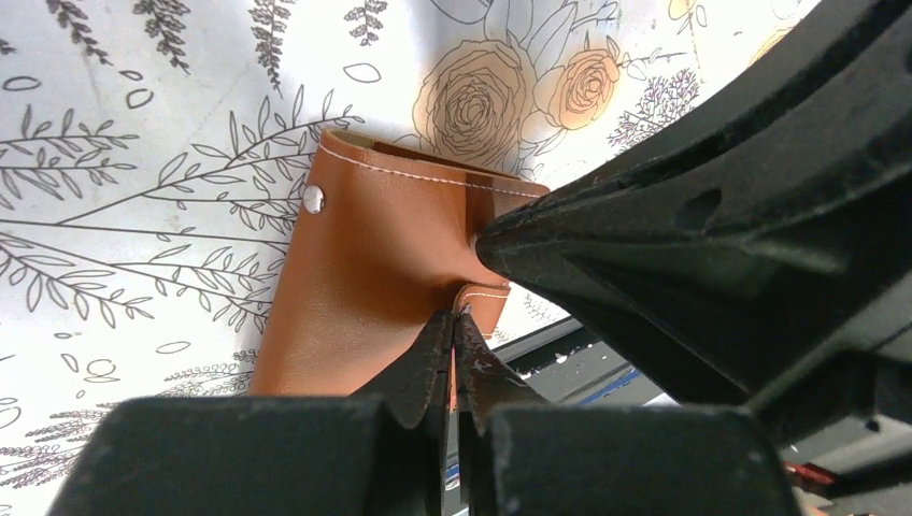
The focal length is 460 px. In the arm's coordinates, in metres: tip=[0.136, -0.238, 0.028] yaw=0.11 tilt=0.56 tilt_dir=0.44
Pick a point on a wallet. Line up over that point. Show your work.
Wallet: pixel (400, 206)
Spot straight below the gripper: (422, 284)
Gap right in the image: about -0.012 m
Gap up in the image: about 0.045 m
Image right, in the arm's axes = (cos(yaw), sin(yaw)) = (cos(0.11), sin(0.11)) = (0.994, 0.110)
Image up, in the arm's axes = (-sin(yaw), cos(yaw)) = (-0.110, 0.994)
Move = gap right * image right + gap up * image up = -0.012 * (0.994, 0.110) + 0.045 * (-0.110, 0.994) = (-0.017, 0.043) m
Goal = tip + move = (0.136, -0.238) + (-0.017, 0.043) = (0.119, -0.195) m
Distance to move = sqrt((-0.017)^2 + 0.043^2) = 0.046 m
Lined up before moving (within 0.02 m)? 0.046 >= 0.02, so no
